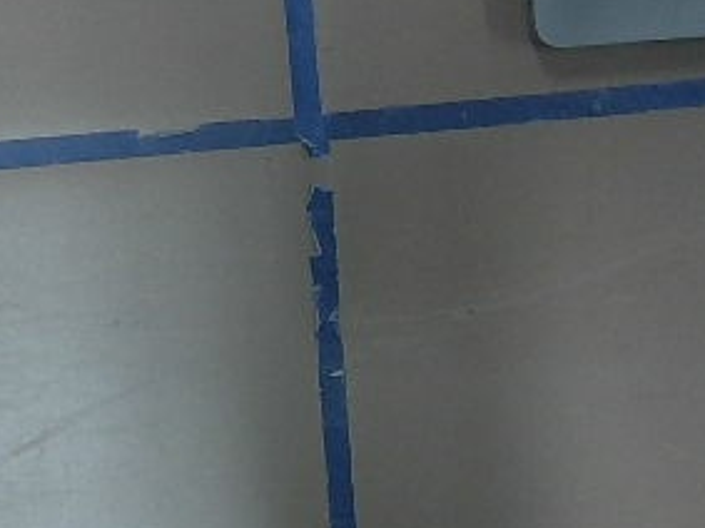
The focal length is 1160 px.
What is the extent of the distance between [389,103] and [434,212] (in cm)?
4.3

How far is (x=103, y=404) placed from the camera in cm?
42.6

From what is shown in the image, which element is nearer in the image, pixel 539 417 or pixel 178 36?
pixel 178 36

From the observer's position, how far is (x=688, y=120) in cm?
44.5

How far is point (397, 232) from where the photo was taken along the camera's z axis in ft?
1.427

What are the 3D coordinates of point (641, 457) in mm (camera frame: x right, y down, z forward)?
(110, 74, 453)

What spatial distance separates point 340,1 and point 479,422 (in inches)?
6.48

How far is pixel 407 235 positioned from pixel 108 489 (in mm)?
148

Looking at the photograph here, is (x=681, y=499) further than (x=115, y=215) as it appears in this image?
Yes

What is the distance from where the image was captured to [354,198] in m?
0.432

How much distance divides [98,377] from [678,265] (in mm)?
221

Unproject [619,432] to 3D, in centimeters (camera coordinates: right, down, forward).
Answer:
(10.1, 6.5, 45.1)

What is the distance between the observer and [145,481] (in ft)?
1.412

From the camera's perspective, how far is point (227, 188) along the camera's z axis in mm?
426

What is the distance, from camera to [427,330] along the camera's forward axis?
1.441 ft

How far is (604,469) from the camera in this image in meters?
0.452

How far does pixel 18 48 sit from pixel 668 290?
0.841 ft

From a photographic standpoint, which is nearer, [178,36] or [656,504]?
[178,36]

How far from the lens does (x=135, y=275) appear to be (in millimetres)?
424

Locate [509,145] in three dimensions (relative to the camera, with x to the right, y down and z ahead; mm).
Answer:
(57, -43, 437)

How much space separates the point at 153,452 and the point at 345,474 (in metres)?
0.074
